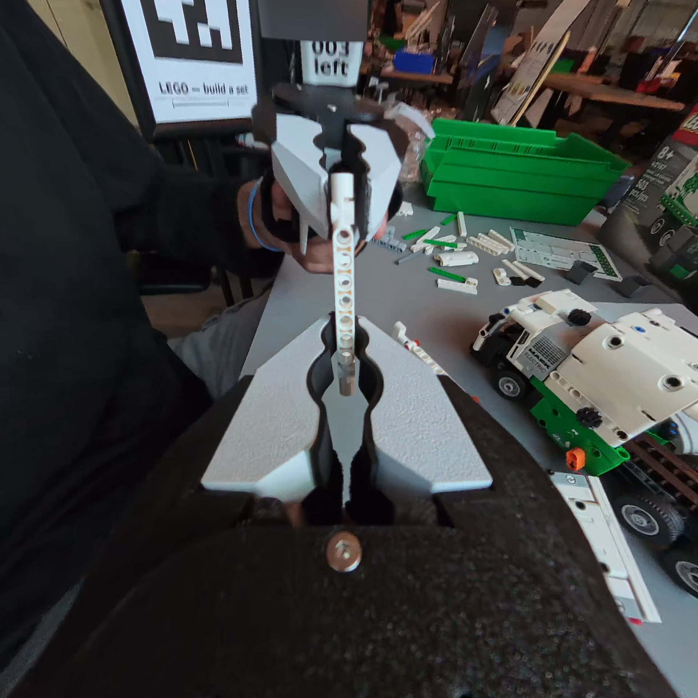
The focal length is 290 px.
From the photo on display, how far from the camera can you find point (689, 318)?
0.352m

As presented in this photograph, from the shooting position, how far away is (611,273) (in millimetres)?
423

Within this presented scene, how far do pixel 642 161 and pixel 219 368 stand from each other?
16.235 ft

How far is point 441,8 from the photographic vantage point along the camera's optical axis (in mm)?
4440

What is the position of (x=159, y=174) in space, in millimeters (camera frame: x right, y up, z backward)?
(-220, 202, -339)

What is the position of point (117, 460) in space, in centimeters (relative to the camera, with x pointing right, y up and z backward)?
(-21.2, -10.2, -26.8)

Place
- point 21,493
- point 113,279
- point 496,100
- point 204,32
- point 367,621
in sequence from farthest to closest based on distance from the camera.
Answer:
point 496,100 > point 204,32 > point 113,279 > point 21,493 > point 367,621

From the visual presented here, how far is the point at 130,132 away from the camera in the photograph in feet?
0.990

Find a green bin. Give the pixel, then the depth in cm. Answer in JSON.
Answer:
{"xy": [517, 177], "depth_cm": 47.2}

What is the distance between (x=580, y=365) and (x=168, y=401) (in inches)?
14.90

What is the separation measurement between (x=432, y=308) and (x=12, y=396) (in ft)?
1.167

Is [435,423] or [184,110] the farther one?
[184,110]

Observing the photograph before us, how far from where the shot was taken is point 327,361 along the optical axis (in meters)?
0.108

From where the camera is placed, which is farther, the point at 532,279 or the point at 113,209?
the point at 532,279

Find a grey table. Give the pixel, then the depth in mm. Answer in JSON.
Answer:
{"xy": [396, 302], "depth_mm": 341}

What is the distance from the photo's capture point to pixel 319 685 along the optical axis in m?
0.037

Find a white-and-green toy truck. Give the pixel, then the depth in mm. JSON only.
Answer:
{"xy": [589, 377], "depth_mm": 187}

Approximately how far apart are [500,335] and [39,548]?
15.39 inches

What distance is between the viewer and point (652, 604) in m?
0.153

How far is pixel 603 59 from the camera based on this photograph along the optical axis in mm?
4212
